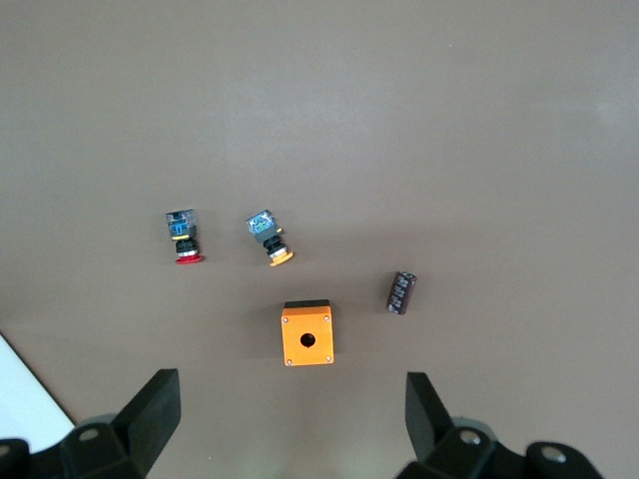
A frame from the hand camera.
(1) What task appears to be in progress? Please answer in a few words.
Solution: Handling or assembling push-button parts
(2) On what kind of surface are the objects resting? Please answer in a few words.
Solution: A plain, smooth grey surface
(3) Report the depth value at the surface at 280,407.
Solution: About 65.0 cm.
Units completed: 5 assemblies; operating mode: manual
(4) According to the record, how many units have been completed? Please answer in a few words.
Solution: 5 assemblies
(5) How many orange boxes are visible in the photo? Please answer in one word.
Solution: One
